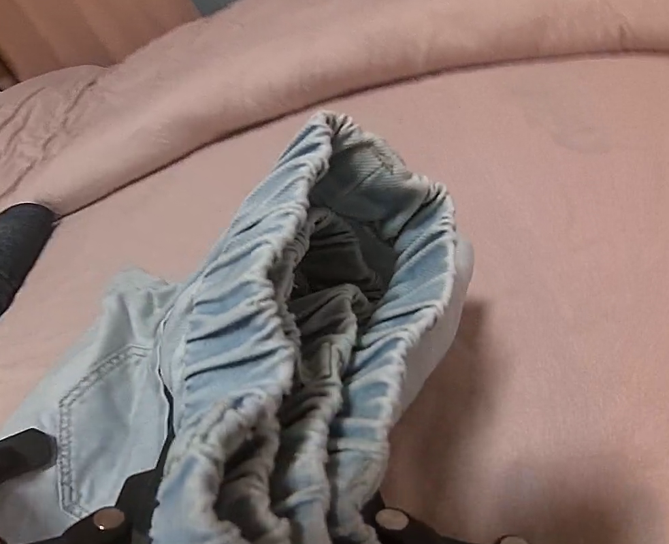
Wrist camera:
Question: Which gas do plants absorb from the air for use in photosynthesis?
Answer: Plants absorb carbon dioxide from the air for use in photosynthesis.

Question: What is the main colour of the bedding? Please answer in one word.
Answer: Pink

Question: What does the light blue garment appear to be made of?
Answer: The garment appears to be made of denim.

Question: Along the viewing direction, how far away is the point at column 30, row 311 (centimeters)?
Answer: Looks like 40.7 centimeters.

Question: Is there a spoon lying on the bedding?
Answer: No, there is no spoon lying on the bedding.

